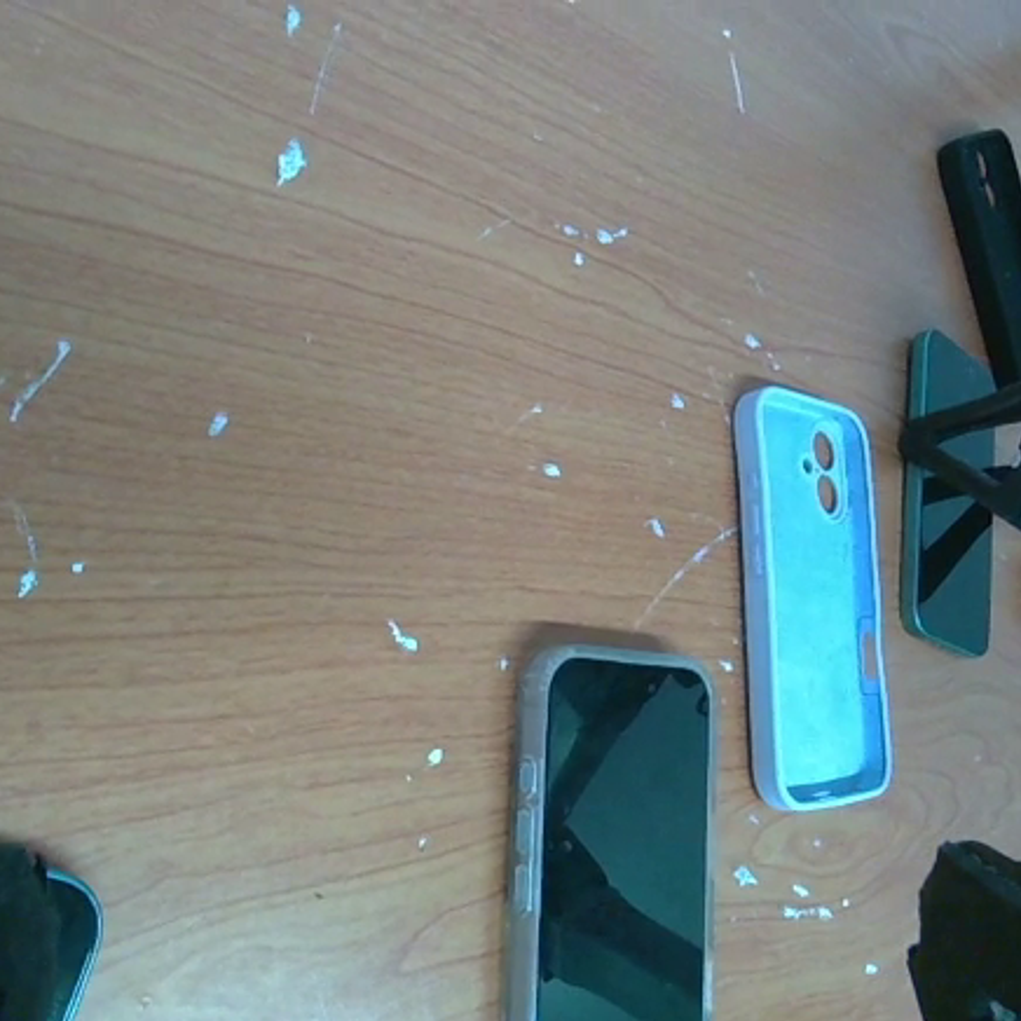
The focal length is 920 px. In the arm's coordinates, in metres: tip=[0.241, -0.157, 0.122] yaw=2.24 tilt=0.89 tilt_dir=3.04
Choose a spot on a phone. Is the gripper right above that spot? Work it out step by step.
Phone: pixel (610, 860)
Where the gripper would land: (108, 812)
Gap right in the image ~ 0.136 m
Gap up in the image ~ -0.021 m
Image right, in the arm's axes = (cos(yaw), sin(yaw)) = (cos(2.24), sin(2.24)) = (-0.620, 0.784)
Image up, in the arm's axes = (-sin(yaw), cos(yaw)) = (-0.784, -0.620)
Move = gap right * image right + gap up * image up = 0.136 * (-0.620, 0.784) + (-0.021) * (-0.784, -0.620) = (-0.068, 0.120) m
New position = tip + move = (0.241, -0.157) + (-0.068, 0.120) = (0.173, -0.037) m
Length of the move = sqrt((-0.068)**2 + 0.120**2) = 0.138 m
Lined up (within 0.02 m)? 0.138 >= 0.02, so no
